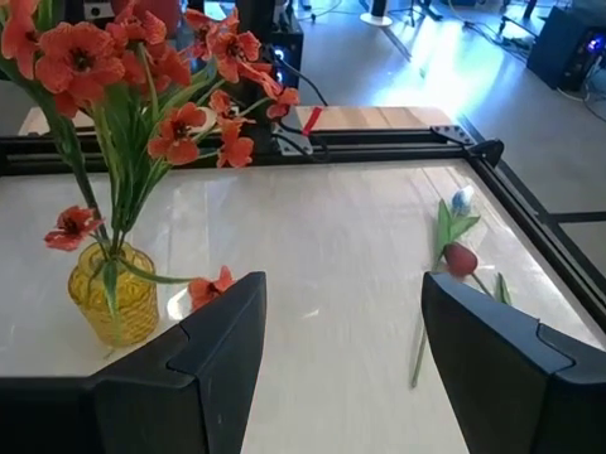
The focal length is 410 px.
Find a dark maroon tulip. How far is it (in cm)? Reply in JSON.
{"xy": [460, 257], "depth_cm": 50.9}
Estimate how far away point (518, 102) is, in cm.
303.1
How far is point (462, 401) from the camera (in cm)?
9.0
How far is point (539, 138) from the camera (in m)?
2.660
